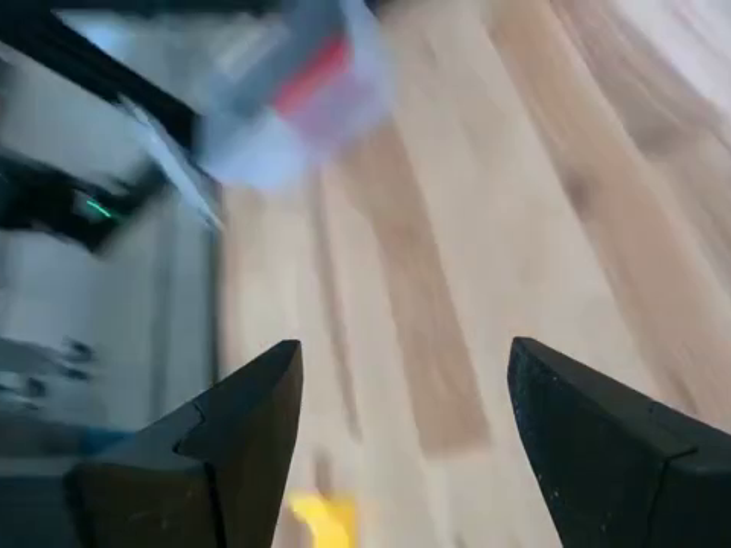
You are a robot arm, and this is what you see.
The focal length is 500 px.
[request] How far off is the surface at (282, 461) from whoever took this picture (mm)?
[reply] 89 millimeters
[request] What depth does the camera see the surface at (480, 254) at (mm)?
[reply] 317 millimeters
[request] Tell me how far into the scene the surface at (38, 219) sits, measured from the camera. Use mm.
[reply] 639 millimeters
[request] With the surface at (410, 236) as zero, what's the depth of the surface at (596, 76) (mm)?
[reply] -56 millimeters
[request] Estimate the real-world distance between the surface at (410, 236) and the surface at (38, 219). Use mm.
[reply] 540 millimeters
